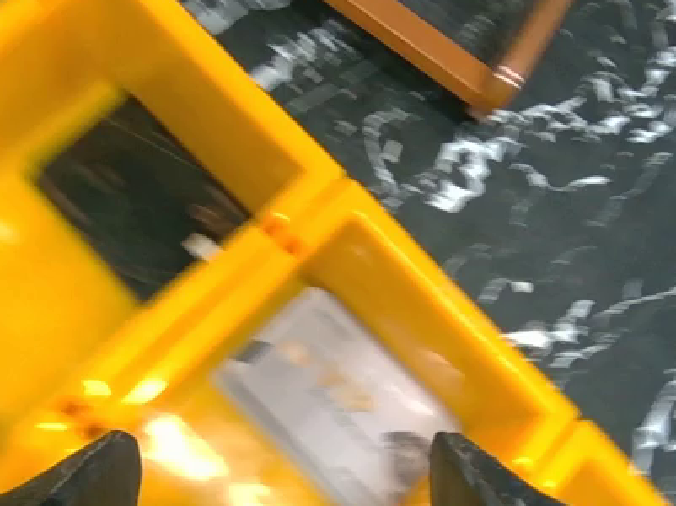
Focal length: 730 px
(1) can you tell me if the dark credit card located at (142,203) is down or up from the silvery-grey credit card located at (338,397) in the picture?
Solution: up
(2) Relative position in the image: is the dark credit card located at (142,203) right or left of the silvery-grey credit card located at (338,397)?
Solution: left
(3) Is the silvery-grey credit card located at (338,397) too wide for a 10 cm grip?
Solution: no
